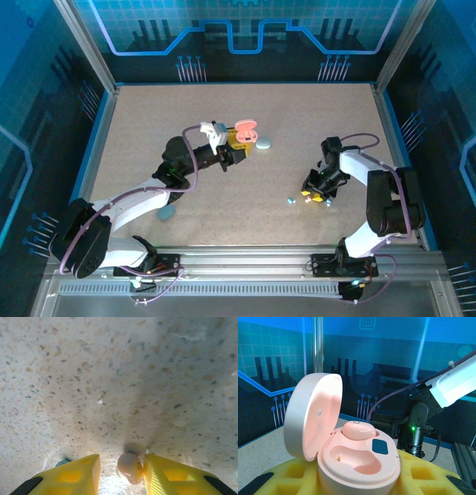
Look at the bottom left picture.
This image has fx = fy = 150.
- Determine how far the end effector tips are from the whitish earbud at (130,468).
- 1.0 centimetres
